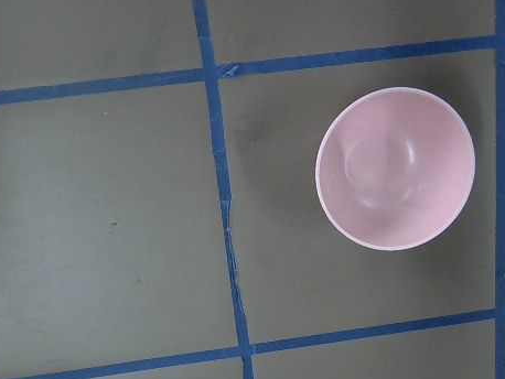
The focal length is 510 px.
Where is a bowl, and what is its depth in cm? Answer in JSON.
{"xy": [395, 161], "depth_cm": 42.1}
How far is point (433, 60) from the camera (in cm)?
41.1
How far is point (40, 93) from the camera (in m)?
0.387
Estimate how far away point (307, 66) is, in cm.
40.2
